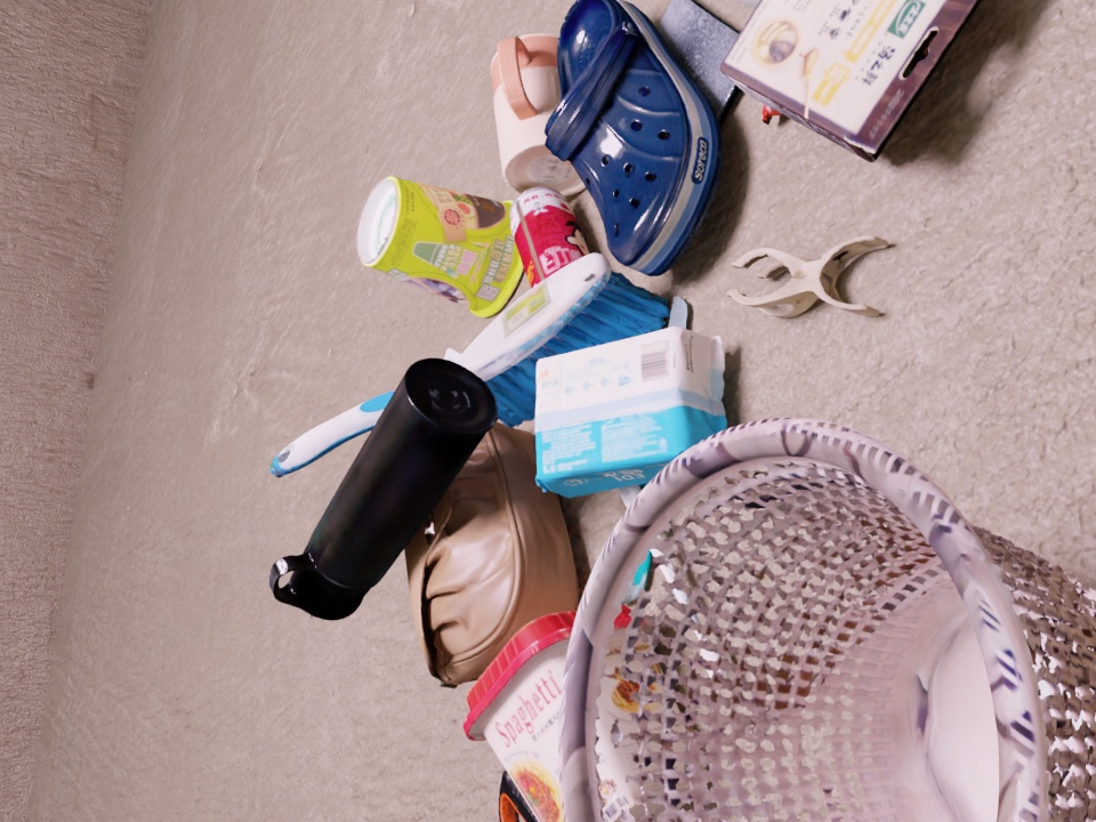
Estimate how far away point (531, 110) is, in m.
0.81
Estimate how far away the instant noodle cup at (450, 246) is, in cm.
93.1
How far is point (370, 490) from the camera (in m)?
0.72
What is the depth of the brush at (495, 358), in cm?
77.5
